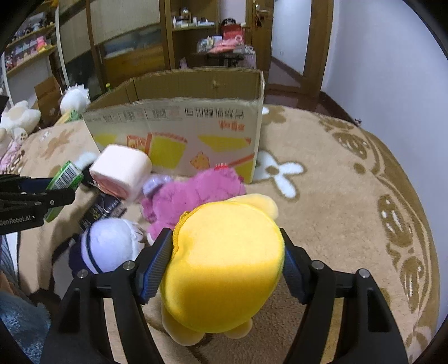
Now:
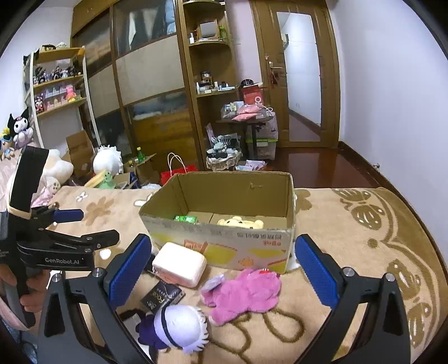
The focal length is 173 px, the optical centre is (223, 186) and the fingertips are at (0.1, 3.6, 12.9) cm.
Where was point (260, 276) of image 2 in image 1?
[215, 173]
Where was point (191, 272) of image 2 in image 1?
[127, 173]
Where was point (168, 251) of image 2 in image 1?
[108, 154]
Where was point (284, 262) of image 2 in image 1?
[250, 161]
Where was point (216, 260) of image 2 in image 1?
[163, 163]
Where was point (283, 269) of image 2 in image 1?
[248, 175]
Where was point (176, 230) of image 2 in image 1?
[117, 122]
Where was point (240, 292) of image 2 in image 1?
[187, 195]
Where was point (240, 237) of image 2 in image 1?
[188, 116]
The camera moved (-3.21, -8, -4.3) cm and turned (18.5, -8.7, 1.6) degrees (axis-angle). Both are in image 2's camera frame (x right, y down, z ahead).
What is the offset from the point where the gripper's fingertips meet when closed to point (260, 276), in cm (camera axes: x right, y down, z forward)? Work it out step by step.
Same point in image 1: (215, 173)
Lens distortion: too large to triangulate
Estimated depth ≈ 20.6 cm
Right of the camera ≈ 5.0 cm
Down from the camera ≈ 12.2 cm
From the fingertips = (right, down, depth) - fingertips = (5.0, 12.2, 20.6) - (0.1, 3.6, 12.9) = (4.9, 8.6, 7.7) cm
If I closed now, would that point be between the fingertips? no
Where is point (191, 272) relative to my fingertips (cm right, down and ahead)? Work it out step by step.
Same point in image 1: (127, 173)
Lens distortion: too large to triangulate
Estimated depth ≈ 23.3 cm
Right of the camera ≈ -4.7 cm
Down from the camera ≈ 13.0 cm
From the fingertips = (right, down, depth) - fingertips = (-4.7, 13.0, 23.3) - (0.1, 3.6, 12.9) = (-4.8, 9.4, 10.4) cm
If I closed now, would that point be between the fingertips? no
